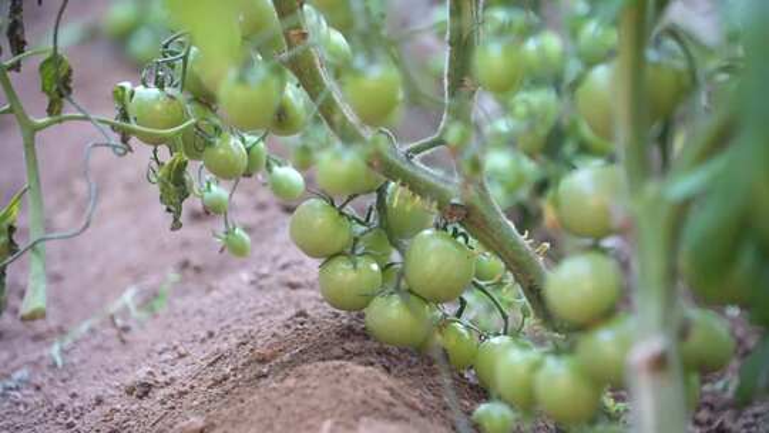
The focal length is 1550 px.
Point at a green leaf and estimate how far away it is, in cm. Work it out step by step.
Location: (174, 187)
Edge pixels: (174, 154), (174, 230)
Apparent size = 230 − 154 = 76 px
Actual size ≈ 4.6 cm
Distance from the camera = focal length × actual size ÷ apparent size = 1550 × 4.6 ÷ 76 = 93.8 cm
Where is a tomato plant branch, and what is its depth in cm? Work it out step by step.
Location: (108, 123)
Edge pixels: (34, 120), (191, 126)
Apparent size = √((191 − 34)² + (126 − 120)²) = 157 px
Actual size ≈ 9.5 cm
Distance from the camera = focal length × actual size ÷ apparent size = 1550 × 9.5 ÷ 157 = 93.8 cm
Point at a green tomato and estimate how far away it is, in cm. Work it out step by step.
Location: (583, 288)
Edge pixels: (550, 309), (618, 265)
Apparent size = √((618 − 550)² + (309 − 265)²) = 81 px
Actual size ≈ 4.0 cm
Distance from the camera = focal length × actual size ÷ apparent size = 1550 × 4.0 ÷ 81 = 76.5 cm
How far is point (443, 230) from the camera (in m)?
0.933
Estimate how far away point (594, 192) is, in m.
0.775
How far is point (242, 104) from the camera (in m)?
0.802
